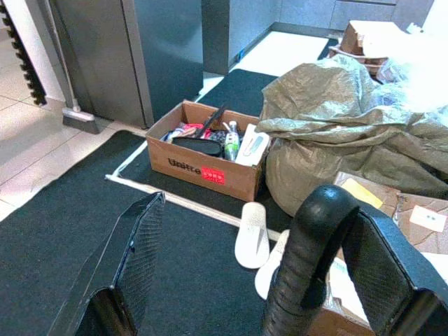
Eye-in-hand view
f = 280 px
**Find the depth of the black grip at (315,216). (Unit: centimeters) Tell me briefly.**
It's roughly 9.7cm from the lens.

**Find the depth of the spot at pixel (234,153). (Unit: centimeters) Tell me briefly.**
It's roughly 114.8cm from the lens.

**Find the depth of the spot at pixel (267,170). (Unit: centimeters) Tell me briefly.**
It's roughly 101.7cm from the lens.

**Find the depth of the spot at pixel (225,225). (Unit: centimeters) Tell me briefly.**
It's roughly 98.7cm from the lens.

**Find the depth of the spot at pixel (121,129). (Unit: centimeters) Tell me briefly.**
It's roughly 143.9cm from the lens.

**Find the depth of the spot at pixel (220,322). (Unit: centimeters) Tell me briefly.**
It's roughly 75.3cm from the lens.

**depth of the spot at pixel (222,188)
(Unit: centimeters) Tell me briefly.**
Depth: 108.4cm.

